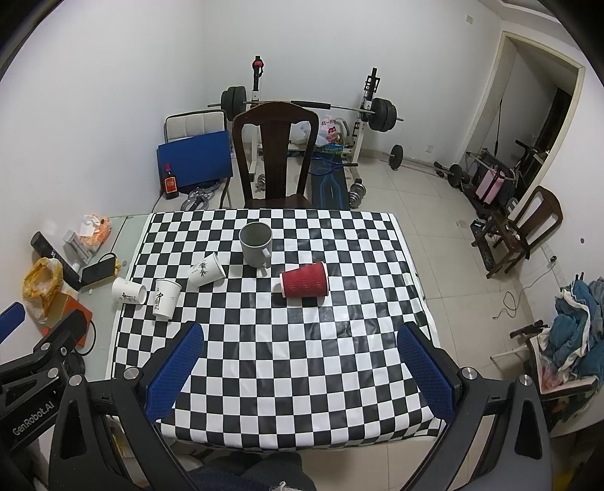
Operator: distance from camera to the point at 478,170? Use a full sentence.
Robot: From the lens, the point at 478,170 is about 7.6 ft away.
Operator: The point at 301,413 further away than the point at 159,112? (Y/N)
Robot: N
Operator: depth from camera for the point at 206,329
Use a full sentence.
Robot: The camera's distance to the point at 206,329 comes out to 1.7 ft.
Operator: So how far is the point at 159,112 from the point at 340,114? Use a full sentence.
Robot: The point at 159,112 and the point at 340,114 sit about 5.5 ft from each other.
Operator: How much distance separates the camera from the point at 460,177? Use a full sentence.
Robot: The range from the camera to the point at 460,177 is 7.3 ft.
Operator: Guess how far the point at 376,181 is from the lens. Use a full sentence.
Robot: The photo places the point at 376,181 at a depth of 7.1 ft.
